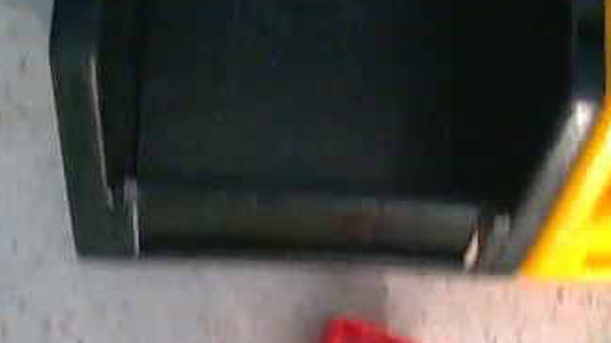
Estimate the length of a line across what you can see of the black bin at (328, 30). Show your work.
Real size ≈ 12.0 cm
Opposite edges: (55, 11), (602, 11)
Size in pixels = 602 - 55 = 547 px
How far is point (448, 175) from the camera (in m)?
0.235
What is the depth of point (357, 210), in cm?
18.9
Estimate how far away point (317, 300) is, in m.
0.227
